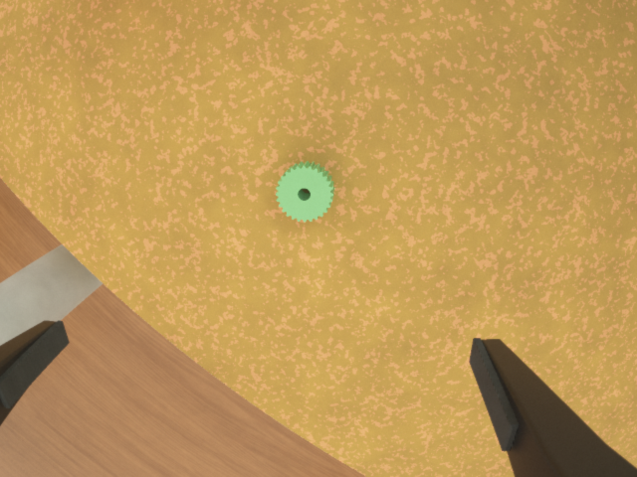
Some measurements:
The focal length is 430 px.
For the gear seen at column 302, row 199 and the spot at column 68, row 470, which is farther from the camera?
a: the gear seen at column 302, row 199
b: the spot at column 68, row 470
b
Who's closer to the camera, the spot at column 77, row 388 or the spot at column 529, row 251?
a: the spot at column 77, row 388
b: the spot at column 529, row 251
b
what's the real distance the spot at column 358, row 321 to the gear seen at column 302, row 199
a: 110 mm
b: 155 mm
a
